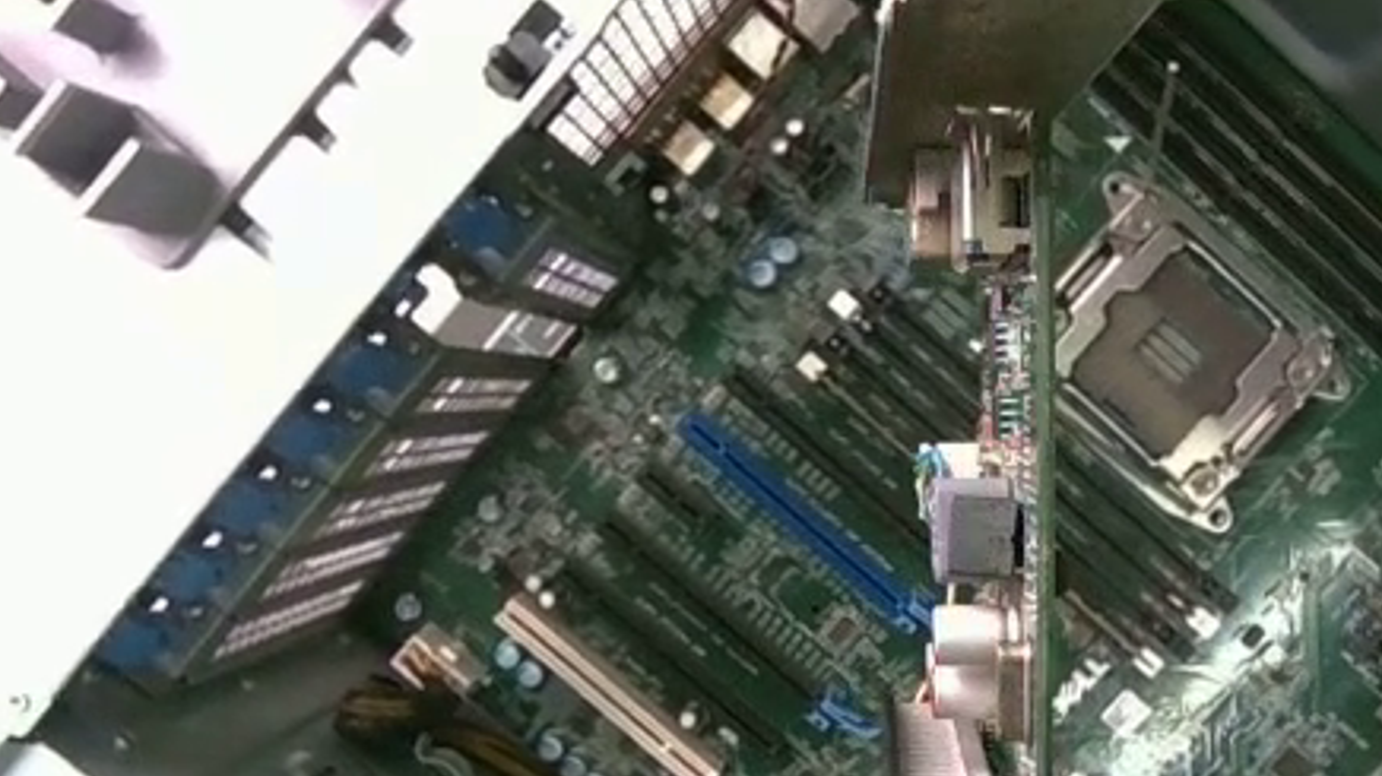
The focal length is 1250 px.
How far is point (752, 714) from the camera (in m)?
0.399
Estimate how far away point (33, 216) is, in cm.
40.7
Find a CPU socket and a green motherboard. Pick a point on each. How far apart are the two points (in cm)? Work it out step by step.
CPU socket: pixel (1183, 365), depth ≈ 39.3 cm
Green motherboard: pixel (705, 498), depth ≈ 39.6 cm
Difference in the image plane ≈ 15.6 cm
Depth difference = 39.6 - 39.3 = 0.3 cm
Distance = √(difference in the image plane² + depth difference²) = √(15.6² + 0.3²) = 15.6 cm
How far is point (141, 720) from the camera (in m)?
0.284
